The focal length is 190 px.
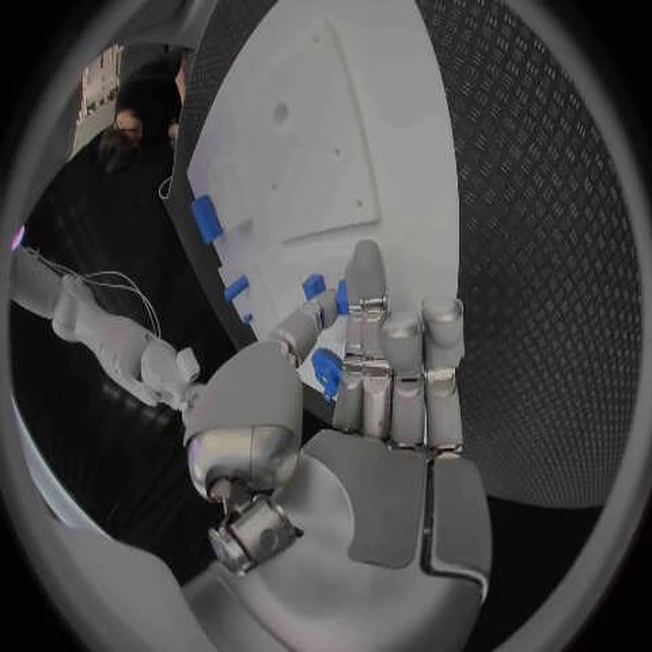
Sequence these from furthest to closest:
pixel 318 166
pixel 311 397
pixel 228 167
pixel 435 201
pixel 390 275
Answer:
pixel 311 397, pixel 228 167, pixel 390 275, pixel 318 166, pixel 435 201

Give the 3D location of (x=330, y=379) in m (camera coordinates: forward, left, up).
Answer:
(0.233, -0.004, -0.055)

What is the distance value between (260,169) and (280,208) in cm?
4.0

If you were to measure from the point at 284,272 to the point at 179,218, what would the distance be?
18.09 inches

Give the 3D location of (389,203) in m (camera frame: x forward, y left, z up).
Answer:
(0.103, -0.039, 0.063)

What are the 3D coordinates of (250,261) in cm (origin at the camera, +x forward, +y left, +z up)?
(22.9, 10.4, 7.0)

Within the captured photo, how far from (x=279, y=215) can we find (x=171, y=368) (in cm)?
33.5

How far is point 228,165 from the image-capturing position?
0.158 meters

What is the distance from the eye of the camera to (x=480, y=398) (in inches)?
5.13

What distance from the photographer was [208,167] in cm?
19.9

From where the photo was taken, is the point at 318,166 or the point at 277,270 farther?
the point at 277,270

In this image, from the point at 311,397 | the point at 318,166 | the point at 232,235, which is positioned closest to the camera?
the point at 318,166

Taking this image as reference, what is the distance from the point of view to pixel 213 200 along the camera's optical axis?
226 millimetres

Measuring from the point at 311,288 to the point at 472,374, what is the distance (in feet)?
0.496

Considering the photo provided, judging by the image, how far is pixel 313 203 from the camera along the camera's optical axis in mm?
127

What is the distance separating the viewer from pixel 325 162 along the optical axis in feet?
0.342

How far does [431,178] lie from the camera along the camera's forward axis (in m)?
0.080

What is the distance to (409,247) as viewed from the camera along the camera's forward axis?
110mm

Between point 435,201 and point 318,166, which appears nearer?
point 435,201

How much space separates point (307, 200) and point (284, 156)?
0.036 meters

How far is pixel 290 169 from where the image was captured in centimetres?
12.2

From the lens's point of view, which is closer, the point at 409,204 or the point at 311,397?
the point at 409,204

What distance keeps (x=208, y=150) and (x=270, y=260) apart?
0.163 meters
